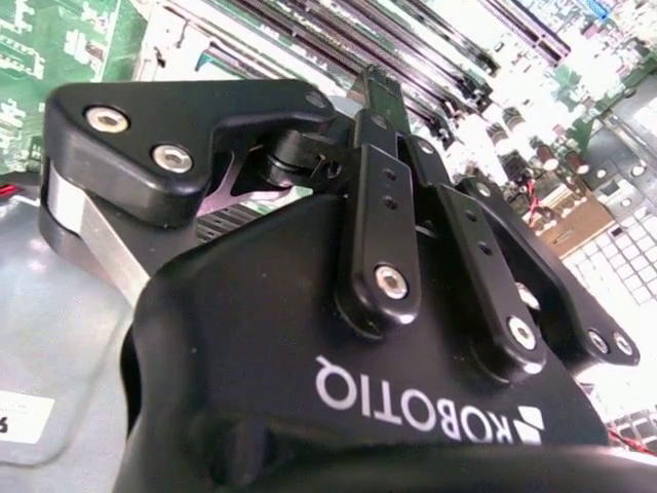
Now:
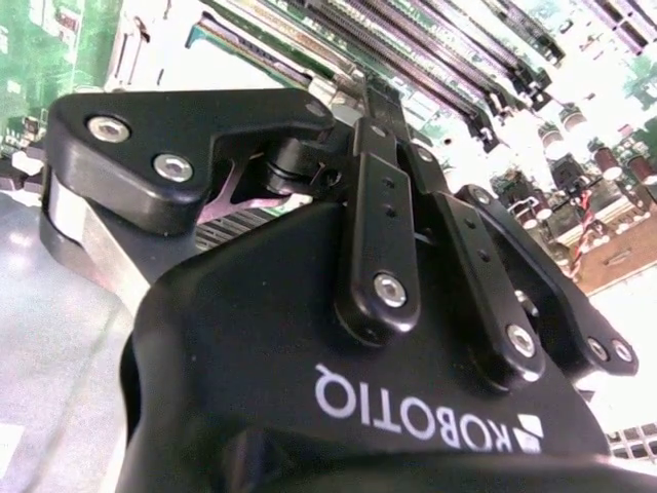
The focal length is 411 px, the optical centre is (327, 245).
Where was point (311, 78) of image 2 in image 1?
hidden
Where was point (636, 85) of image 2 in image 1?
[561, 92]
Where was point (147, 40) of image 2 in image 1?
[162, 65]
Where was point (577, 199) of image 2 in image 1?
[524, 187]
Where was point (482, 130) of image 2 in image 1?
[441, 131]
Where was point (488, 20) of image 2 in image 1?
[437, 42]
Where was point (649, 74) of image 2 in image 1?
[569, 82]
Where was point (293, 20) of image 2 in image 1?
[282, 46]
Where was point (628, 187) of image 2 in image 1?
[568, 178]
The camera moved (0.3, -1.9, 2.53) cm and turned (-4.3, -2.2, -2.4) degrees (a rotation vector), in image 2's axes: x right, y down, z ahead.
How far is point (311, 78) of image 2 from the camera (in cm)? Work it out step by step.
Match in image 1: hidden, so can't triangulate
Depth ≈ 14.0 cm
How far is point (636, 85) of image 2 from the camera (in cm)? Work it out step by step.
Match in image 1: (561, 92)
Lens distortion: small
With the camera's turn undone = (561, 92) rotated by (4.3, 2.2, 2.4) degrees = (597, 63)
Disparity in x = 597 − 636 = -39 px
Pixels from centre = 597 − 327 = 270 px
Depth = (focal length × move right − pixels from centre × move ahead) / disparity = (411 × 0.3 − 270 × 2.53) / (-39) = (123.3 − 683.1) / (-39) = -559.8 / (-39) = 14.4 cm
